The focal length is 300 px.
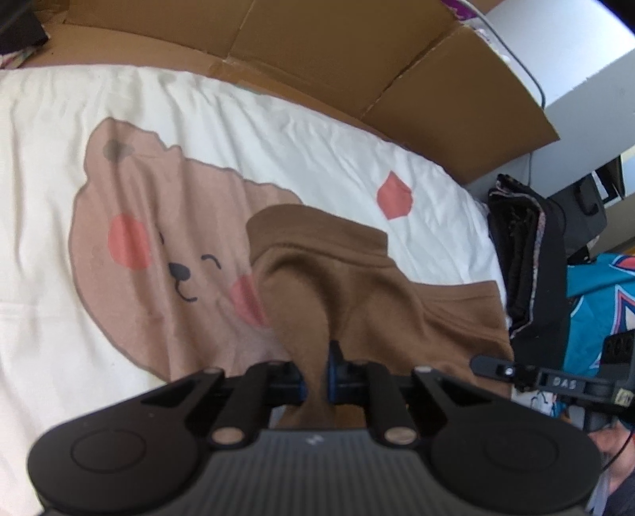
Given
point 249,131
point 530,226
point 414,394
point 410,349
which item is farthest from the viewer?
point 530,226

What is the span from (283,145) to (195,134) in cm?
8.6

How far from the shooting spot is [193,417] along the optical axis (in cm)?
6.7

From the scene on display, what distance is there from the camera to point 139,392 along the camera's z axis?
0.14 m

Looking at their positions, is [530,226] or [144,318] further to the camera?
[530,226]

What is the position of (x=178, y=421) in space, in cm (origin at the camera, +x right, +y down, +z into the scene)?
(-3.4, 3.7, 6.1)

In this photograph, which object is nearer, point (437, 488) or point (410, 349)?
point (437, 488)

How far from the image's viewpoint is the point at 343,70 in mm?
321

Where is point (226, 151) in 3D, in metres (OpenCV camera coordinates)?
(-0.073, -0.102, 0.223)

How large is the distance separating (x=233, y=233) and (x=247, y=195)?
0.120ft

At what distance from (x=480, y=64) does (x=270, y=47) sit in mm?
272

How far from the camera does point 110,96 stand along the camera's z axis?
0.18m

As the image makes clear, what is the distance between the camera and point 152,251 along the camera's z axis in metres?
0.16

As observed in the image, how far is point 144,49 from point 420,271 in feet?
1.50

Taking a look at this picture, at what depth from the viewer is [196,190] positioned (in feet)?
0.65

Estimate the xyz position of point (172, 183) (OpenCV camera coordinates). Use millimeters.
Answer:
(-102, -65, 186)

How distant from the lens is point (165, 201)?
0.18 metres

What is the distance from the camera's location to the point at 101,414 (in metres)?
0.06

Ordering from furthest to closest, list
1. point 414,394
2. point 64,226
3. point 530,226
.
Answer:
point 530,226, point 64,226, point 414,394

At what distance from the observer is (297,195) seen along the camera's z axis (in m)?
0.25

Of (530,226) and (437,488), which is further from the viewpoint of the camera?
(530,226)

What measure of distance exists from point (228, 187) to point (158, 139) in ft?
0.24

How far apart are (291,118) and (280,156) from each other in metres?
0.07
